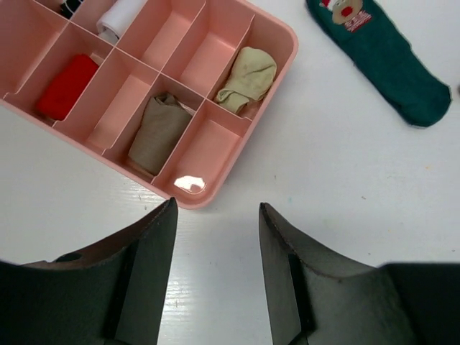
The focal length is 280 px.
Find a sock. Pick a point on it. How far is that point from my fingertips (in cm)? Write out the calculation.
Where the fingertips would meet: at (217, 207), depth ≈ 14.9 cm
Sock: at (358, 25), depth ≈ 40.3 cm
Ahead = object depth - fingertip depth = 40.3 - 14.9 = 25.4 cm
Right of the fingertips ≈ 19.3 cm
Down from the fingertips ≈ -23.3 cm
Distance = sqrt(ahead^2 + right^2 + down^2) = sqrt(25.4^2 + 19.3^2 + (-23.3)^2) = 39.5 cm
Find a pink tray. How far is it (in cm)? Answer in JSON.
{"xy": [180, 48], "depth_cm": 33.1}
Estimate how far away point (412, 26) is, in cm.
42.4
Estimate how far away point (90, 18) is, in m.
0.330
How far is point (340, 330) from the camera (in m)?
0.050
